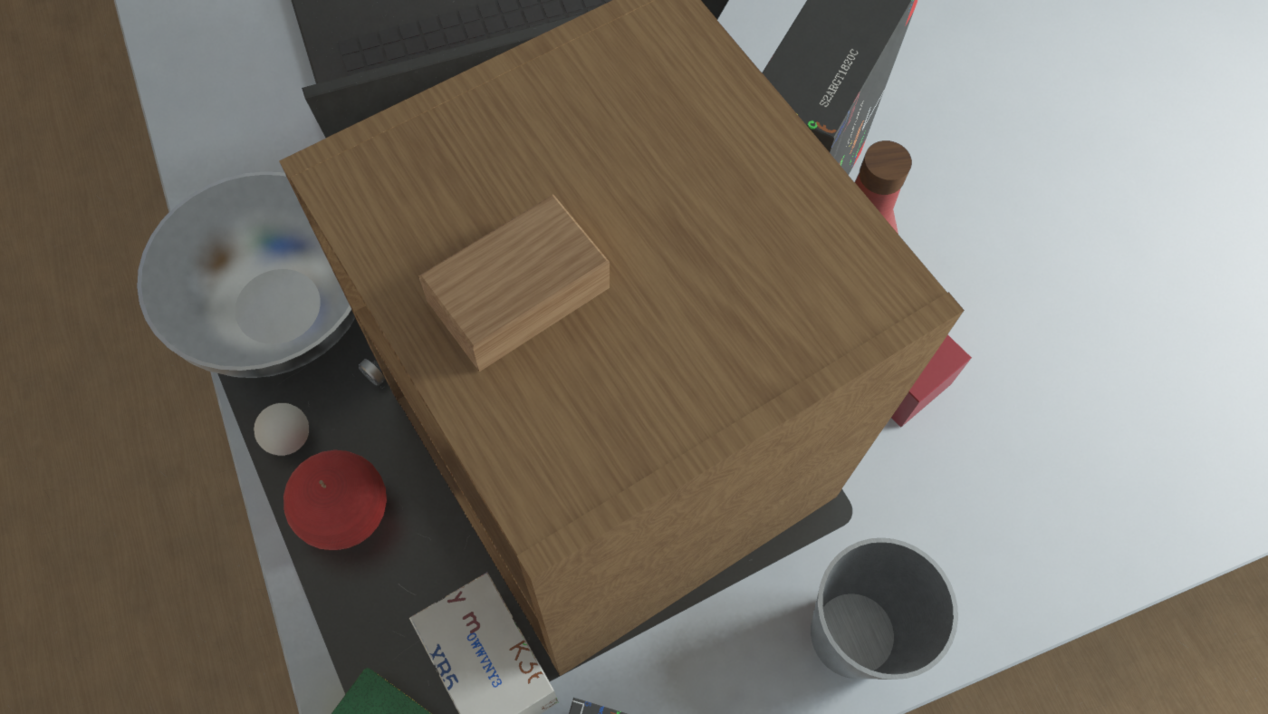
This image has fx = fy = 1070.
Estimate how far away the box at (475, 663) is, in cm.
67.9
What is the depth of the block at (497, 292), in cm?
50.9
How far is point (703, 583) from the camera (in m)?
0.792
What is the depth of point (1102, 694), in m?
1.443
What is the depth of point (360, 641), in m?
0.771
